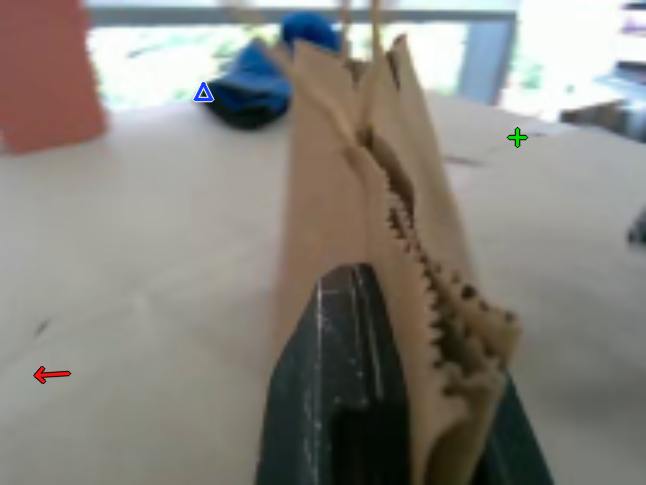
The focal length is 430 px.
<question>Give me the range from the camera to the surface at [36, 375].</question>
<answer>21.0 centimetres</answer>
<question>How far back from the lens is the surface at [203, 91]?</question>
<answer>54.1 centimetres</answer>
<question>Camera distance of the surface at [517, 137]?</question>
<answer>56.3 centimetres</answer>
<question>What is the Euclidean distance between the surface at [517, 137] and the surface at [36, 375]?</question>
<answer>56.8 centimetres</answer>
